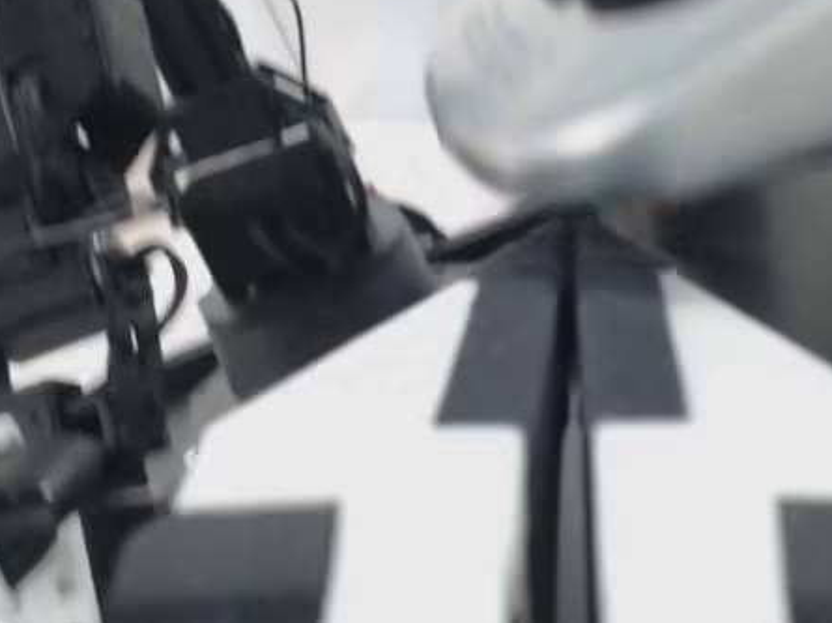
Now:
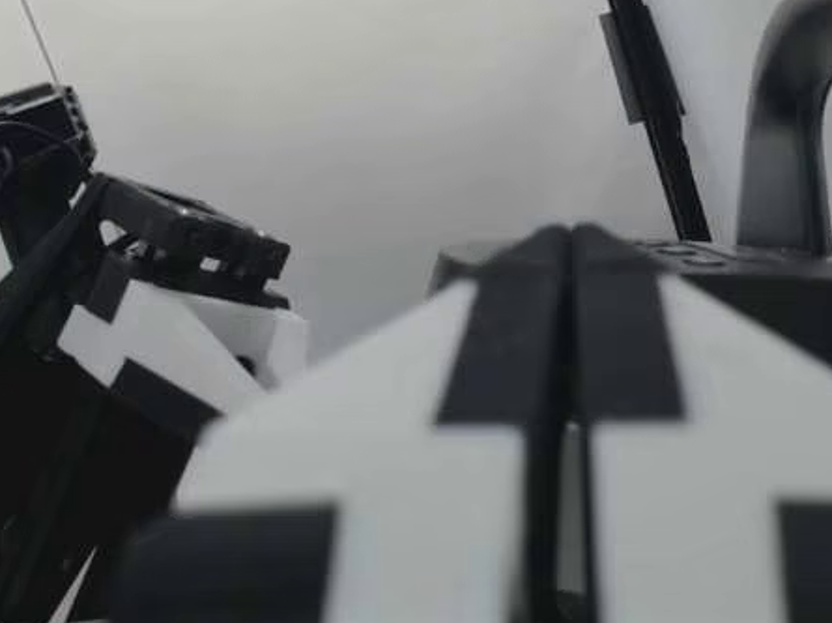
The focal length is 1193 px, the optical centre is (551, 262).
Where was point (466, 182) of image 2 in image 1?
out of view
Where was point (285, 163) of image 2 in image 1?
out of view
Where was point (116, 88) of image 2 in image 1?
out of view
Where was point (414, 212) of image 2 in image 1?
out of view
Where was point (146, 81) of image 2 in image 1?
out of view
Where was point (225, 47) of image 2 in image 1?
out of view
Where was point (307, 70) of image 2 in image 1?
out of view
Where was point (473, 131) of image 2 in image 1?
out of view
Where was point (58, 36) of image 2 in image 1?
out of view
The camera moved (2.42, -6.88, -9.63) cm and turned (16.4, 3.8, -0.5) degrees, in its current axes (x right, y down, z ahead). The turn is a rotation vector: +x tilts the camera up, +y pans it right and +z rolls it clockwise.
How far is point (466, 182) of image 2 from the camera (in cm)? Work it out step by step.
Match in image 1: out of view, so can't triangulate
Estimated depth ≈ 87.2 cm
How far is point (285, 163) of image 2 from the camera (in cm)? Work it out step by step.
Match in image 1: out of view, so can't triangulate
Estimated depth ≈ 85.7 cm
